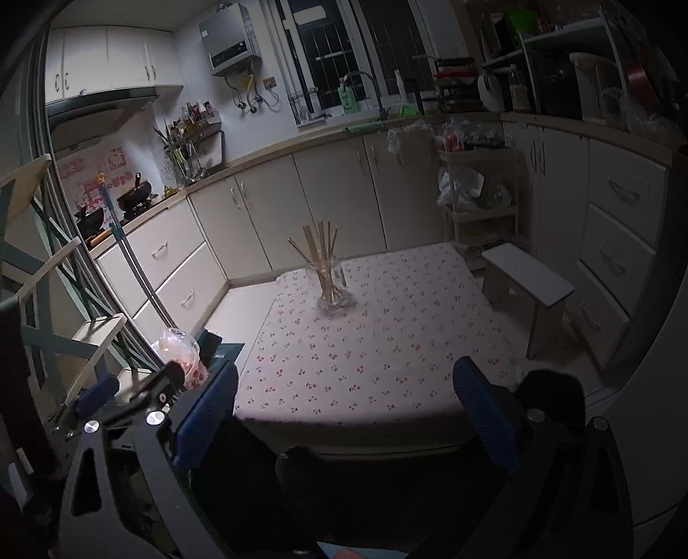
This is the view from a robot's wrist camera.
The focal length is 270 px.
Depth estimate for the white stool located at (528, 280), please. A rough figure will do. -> 74 cm.
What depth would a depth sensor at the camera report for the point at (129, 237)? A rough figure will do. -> 98 cm.
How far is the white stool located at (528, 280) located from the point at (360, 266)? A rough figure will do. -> 58 cm.
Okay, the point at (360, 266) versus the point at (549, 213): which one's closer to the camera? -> The point at (360, 266).
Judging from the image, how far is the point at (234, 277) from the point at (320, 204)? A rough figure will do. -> 84 cm.
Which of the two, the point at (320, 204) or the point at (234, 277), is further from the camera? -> The point at (234, 277).
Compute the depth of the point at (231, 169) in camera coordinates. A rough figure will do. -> 134 cm.
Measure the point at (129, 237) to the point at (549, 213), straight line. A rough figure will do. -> 196 cm.
